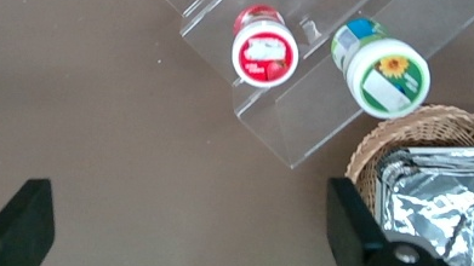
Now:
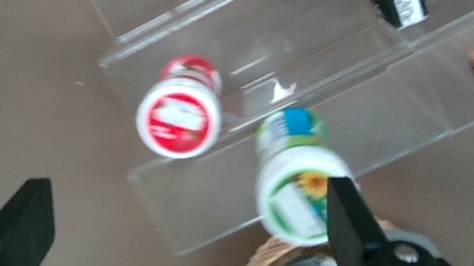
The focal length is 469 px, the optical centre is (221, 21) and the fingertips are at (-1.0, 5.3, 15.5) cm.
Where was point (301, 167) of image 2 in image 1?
[378, 57]
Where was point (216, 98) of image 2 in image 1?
[288, 30]
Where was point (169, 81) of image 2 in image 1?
[246, 27]
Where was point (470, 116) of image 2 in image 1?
out of view
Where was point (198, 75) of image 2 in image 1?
[267, 16]
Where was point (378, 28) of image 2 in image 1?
out of view
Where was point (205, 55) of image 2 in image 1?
[264, 2]
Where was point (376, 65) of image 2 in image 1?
out of view
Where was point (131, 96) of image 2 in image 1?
[212, 53]
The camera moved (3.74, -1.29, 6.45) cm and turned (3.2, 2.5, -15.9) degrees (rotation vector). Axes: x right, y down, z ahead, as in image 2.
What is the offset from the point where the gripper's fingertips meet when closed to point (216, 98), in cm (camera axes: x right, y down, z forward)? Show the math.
In image 1: (288, 30)
Lens distortion: small
Corrected for the turn = (288, 30) rotated by (-3.2, -2.5, 15.9) degrees = (259, 71)
Parallax in x = 259 − 216 = 43 px
Pixels from centre = 259 − 221 = 38 px
Depth = (focal length × move right − pixels from centre × move ahead) / parallax = (469 × 3.74 − 38 × 6.45) / 43 = (1754.06 − 245.1) / 43 = 1508.96 / 43 = 35.1 cm
Right of the camera = (x − centre x) × depth / focal length = (216 − 221) × 35.1 / 469 = -0.4 cm
Down from the camera = (y − centre y) × depth / focal length = (98 − 21) × 35.1 / 469 = 5.8 cm
From the fingertips = (right, down, depth) − fingertips = (-0.4, 5.8, 35.1) − (-1.0, 5.3, 15.5) = (0.6, 0.5, 19.6) cm
Would the fingertips close on that exact spot? no
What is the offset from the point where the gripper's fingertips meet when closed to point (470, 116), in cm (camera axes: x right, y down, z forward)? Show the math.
In image 1: out of view, so can't triangulate
Estimated depth ≈ 33.6 cm
Right of the camera ≈ 18.1 cm
Down from the camera ≈ 6.9 cm
From the fingertips = (right, down, depth) − fingertips = (18.1, 6.9, 33.6) − (-1.0, 5.3, 15.5) = (19.1, 1.6, 18.1) cm
Would the fingertips close on that exact spot? no
